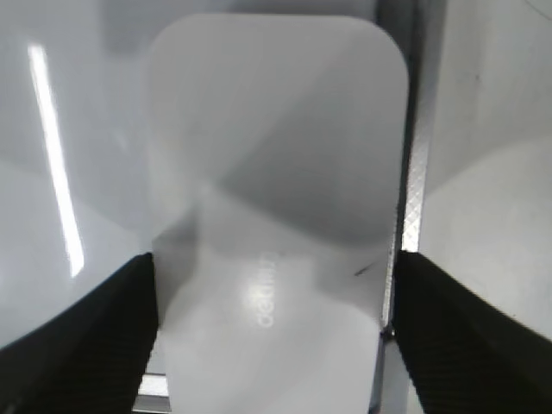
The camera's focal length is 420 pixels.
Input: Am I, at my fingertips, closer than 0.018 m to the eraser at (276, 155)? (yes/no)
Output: no
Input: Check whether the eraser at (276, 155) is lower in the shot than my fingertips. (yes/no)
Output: no
